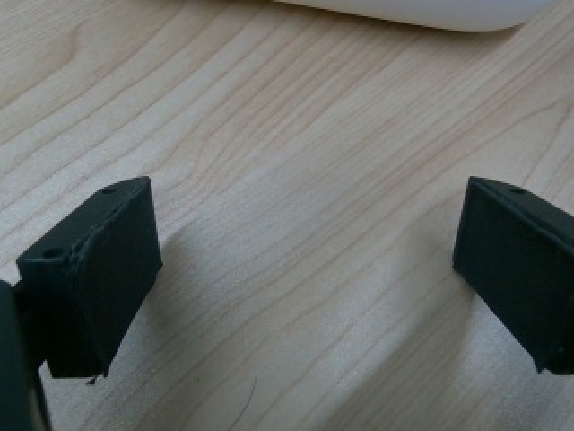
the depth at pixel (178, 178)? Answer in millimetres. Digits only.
116
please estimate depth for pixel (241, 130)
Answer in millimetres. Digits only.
123
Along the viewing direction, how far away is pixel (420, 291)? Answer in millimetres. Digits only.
103
